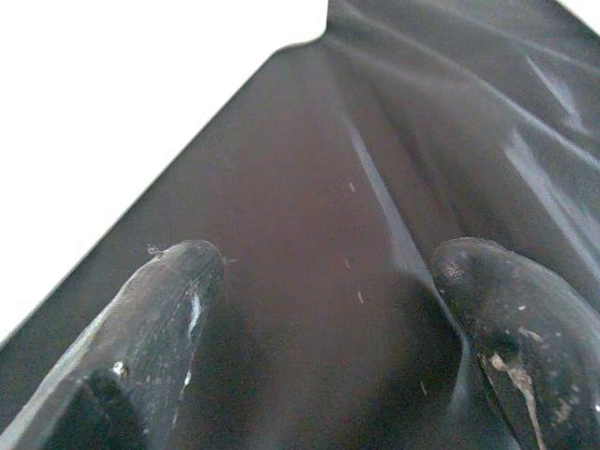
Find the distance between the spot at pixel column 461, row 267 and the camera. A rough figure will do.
0.08 m, roughly.
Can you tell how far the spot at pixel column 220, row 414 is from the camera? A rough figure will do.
Its depth is about 0.09 m.
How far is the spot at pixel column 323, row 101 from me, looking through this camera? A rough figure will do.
Approximately 0.17 m.
